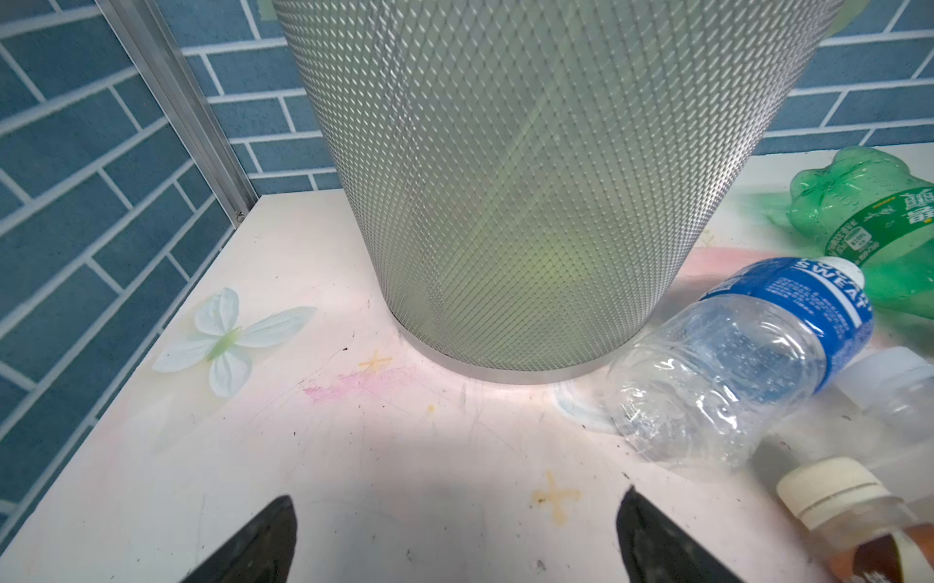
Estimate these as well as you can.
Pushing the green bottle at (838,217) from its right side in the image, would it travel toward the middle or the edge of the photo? the middle
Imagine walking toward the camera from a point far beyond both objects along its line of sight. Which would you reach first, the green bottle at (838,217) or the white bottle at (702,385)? the green bottle
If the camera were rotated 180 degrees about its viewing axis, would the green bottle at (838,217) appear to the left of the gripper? yes
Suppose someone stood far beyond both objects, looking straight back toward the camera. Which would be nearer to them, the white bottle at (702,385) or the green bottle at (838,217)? the green bottle
